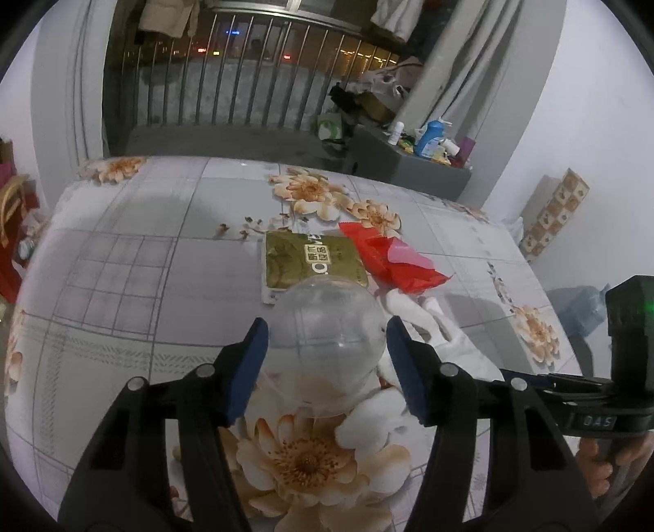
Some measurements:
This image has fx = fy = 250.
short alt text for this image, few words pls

Gripper over cluttered floral tabletop

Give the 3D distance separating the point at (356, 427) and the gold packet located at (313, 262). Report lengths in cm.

About 11.5 cm.

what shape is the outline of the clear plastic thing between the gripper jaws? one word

Round

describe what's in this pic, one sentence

A black two-jaw gripper is at a clear, rounded plastic item on a table with a floral cover, with a gold packet, red plastic and white fabric nearby and a railed balcony behind.

